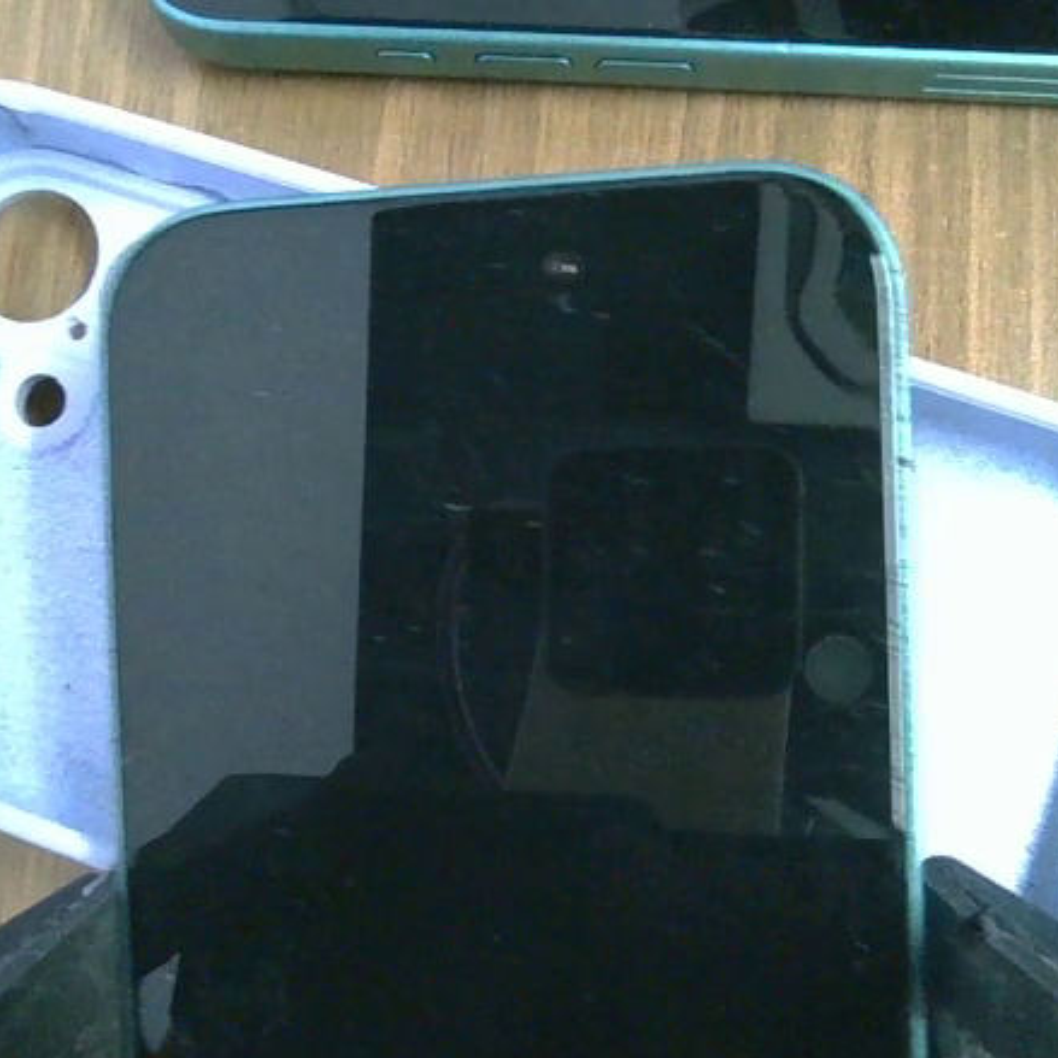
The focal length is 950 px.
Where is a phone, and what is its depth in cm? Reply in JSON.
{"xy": [509, 480], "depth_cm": 8.3}
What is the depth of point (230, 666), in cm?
8.7
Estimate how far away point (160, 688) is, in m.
0.088
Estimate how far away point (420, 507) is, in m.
0.084
